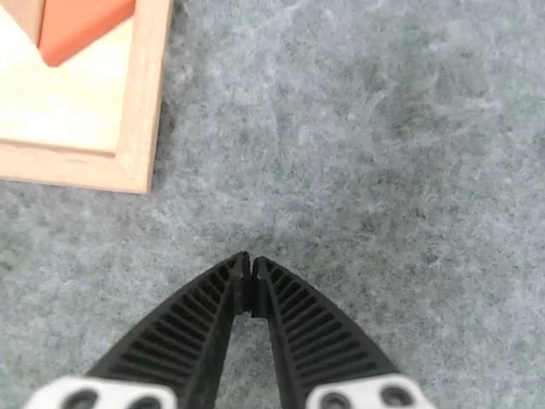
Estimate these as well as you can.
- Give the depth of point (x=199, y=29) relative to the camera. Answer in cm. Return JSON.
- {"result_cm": 13.9}
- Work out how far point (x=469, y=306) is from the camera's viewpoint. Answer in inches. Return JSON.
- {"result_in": 6.0}
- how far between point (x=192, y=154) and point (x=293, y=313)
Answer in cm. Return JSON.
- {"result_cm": 6.7}
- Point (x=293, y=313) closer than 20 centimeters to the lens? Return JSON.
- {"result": true}
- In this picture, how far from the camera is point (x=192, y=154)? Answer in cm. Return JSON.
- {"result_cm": 13.7}
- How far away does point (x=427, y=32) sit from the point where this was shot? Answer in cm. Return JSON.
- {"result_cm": 15.4}
